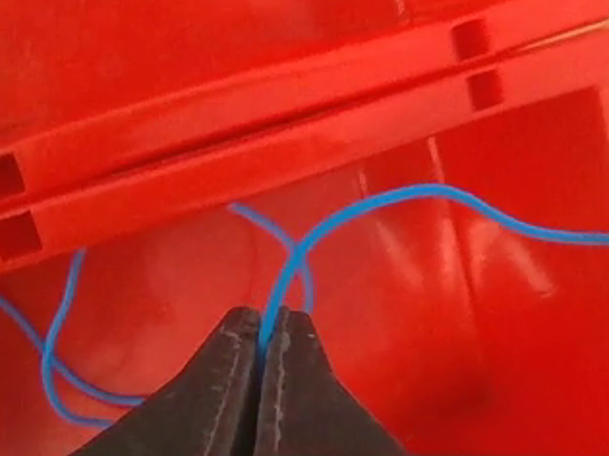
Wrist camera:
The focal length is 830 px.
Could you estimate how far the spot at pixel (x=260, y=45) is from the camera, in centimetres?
21.9 cm

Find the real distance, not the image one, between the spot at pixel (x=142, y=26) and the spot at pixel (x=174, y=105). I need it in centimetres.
7.8 cm

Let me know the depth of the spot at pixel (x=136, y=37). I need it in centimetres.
20.9 cm

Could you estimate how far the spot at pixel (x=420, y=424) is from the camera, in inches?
9.8 in

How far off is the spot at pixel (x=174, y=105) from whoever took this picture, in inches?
5.5 in

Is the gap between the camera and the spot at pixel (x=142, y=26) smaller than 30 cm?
Yes

